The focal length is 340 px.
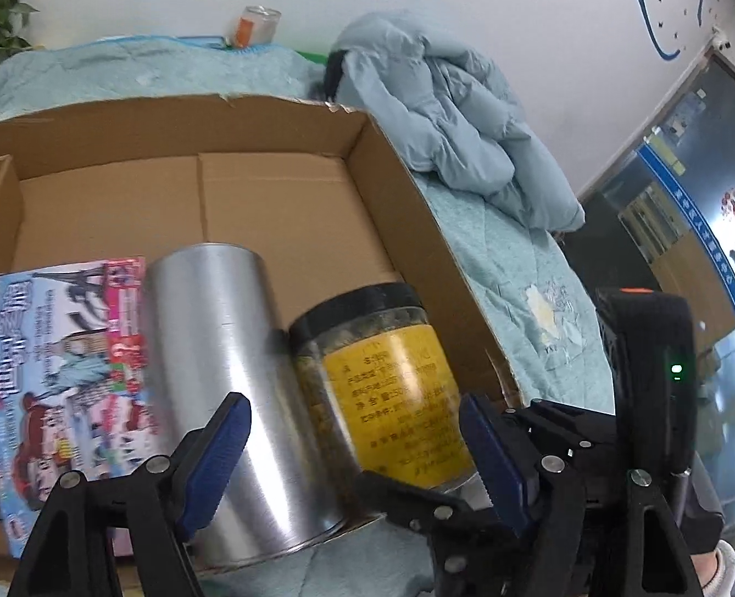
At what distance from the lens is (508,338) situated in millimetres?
367

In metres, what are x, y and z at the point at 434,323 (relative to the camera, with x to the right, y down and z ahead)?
(0.059, 0.022, 0.293)

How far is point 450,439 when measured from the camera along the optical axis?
0.149 meters

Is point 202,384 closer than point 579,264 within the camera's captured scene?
Yes

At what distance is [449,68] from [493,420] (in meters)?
0.496

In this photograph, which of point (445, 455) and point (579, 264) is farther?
point (579, 264)

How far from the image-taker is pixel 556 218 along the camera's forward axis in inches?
19.23

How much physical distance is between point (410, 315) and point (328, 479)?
92 millimetres

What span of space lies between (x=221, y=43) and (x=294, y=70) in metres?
0.216

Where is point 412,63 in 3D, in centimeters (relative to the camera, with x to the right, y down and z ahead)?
(6.5, -31.8, 37.4)

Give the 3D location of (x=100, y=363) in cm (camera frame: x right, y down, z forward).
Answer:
(-15.6, 3.8, 15.0)

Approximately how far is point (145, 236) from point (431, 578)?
363 mm

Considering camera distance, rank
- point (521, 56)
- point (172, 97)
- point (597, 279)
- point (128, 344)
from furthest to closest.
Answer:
point (597, 279), point (521, 56), point (172, 97), point (128, 344)

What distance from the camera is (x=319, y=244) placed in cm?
30.6

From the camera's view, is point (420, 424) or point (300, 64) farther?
point (300, 64)

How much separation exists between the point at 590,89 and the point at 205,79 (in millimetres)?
1583

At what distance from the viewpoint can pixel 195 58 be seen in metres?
0.445

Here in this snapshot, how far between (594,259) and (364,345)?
2.560 m

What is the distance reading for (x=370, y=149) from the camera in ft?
1.128

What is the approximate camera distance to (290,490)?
126mm

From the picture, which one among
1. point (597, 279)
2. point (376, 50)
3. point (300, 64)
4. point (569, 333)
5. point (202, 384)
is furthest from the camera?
point (597, 279)

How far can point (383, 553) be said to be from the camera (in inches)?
7.63

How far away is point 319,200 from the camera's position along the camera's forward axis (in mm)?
335
